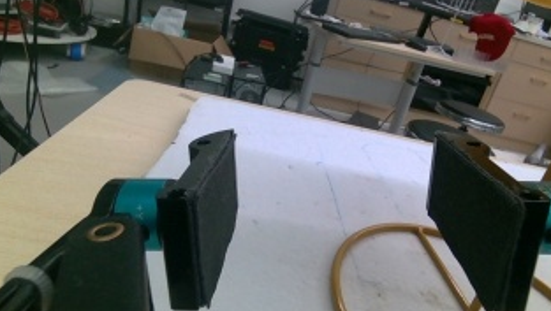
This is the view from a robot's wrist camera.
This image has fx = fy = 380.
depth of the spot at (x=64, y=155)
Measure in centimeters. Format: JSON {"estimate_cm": 31.1}
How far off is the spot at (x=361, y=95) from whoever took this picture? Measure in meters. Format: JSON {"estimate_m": 2.091}
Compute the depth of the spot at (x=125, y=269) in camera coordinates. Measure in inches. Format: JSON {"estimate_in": 2.2}
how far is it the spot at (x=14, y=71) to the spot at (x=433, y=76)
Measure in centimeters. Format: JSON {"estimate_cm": 269.6}
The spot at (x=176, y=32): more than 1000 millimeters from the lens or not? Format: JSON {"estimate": true}
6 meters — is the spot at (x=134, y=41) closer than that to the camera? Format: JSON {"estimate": true}
